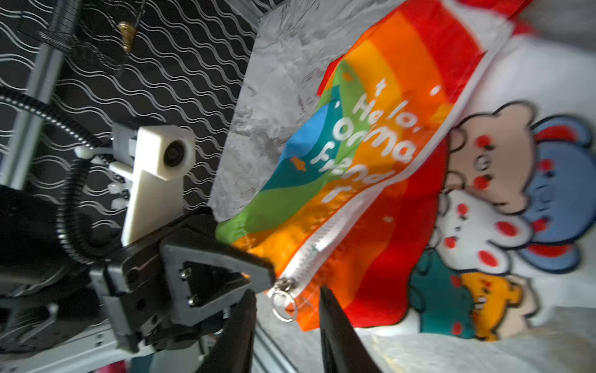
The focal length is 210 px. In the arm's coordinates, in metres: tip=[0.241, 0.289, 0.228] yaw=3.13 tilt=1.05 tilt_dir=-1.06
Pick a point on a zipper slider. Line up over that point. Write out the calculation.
Zipper slider: at (284, 285)
Spot straight below the gripper: (349, 290)
Offset right in the picture ≈ -0.029 m
Offset up in the picture ≈ 0.004 m
Picture right, in the arm's axes = (cos(yaw), sin(yaw)) = (cos(3.13), sin(3.13)) = (-1.000, 0.012)
Picture up, in the arm's axes = (-sin(yaw), cos(yaw)) = (-0.012, -1.000)
Move = offset right × picture right + offset up × picture up = -0.029 × (-1.000, 0.012) + 0.004 × (-0.012, -1.000) = (0.029, -0.004) m
New position = tip + move = (0.241, 0.289) + (0.029, -0.004) = (0.270, 0.285) m
Distance to move = √(0.029² + (-0.004)²) = 0.029 m
Already lined up (within 0.02 m)? 0.029 ≥ 0.02, so no
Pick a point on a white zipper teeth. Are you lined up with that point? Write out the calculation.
White zipper teeth: at (315, 250)
Spot straight below the gripper: (349, 290)
Offset right in the picture ≈ -0.008 m
Offset up in the picture ≈ 0.023 m
Picture right, in the arm's axes = (cos(yaw), sin(yaw)) = (cos(3.13), sin(3.13)) = (-1.000, 0.012)
Picture up, in the arm's axes = (-sin(yaw), cos(yaw)) = (-0.012, -1.000)
Move = offset right × picture right + offset up × picture up = -0.008 × (-1.000, 0.012) + 0.023 × (-0.012, -1.000) = (0.008, -0.023) m
New position = tip + move = (0.241, 0.289) + (0.008, -0.023) = (0.249, 0.266) m
Distance to move = √(0.008² + (-0.023)²) = 0.024 m
Lined up (within 0.02 m)? 0.024 ≥ 0.02, so no
